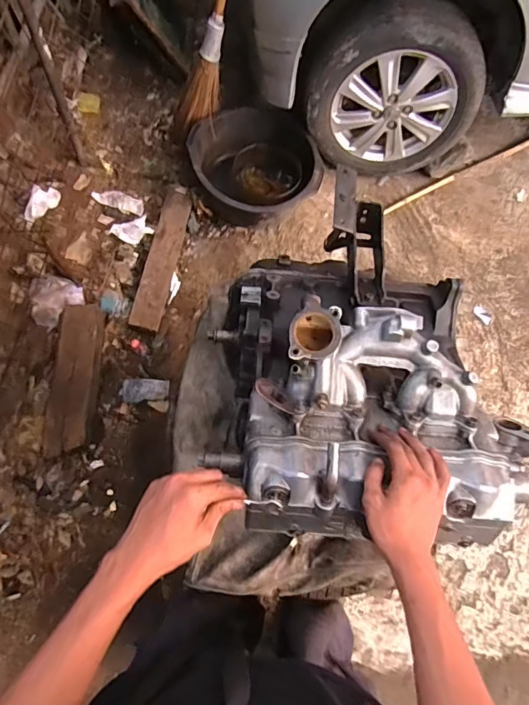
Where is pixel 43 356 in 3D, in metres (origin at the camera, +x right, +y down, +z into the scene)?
(-0.668, 0.012, 1.408)

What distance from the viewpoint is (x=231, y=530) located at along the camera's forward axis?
2.426 ft

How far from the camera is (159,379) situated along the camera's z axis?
145.0 cm

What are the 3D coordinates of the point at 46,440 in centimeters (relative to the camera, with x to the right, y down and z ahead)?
(-59.4, 24.1, 126.8)

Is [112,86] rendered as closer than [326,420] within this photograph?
No

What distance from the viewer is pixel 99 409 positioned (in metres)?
1.360

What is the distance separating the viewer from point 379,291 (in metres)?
0.727

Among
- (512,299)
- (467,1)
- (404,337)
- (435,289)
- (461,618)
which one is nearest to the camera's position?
(404,337)

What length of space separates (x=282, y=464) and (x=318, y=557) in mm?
269

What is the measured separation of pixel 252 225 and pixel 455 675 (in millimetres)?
1441

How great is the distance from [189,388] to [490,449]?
507 mm

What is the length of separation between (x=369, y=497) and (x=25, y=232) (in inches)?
51.64

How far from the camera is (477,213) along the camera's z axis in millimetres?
1684

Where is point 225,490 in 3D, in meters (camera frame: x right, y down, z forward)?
(-0.040, 0.143, 0.480)

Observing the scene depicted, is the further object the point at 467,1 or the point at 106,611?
the point at 467,1

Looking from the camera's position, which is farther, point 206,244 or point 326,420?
point 206,244

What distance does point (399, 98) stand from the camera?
146.2 centimetres

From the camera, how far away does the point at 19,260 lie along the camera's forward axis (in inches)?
54.90

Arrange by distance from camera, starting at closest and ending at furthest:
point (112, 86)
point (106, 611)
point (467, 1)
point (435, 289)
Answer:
point (106, 611), point (435, 289), point (467, 1), point (112, 86)

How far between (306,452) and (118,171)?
4.738ft

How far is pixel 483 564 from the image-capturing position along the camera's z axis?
126.2 cm

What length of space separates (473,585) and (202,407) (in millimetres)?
922

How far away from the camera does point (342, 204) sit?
2.395ft
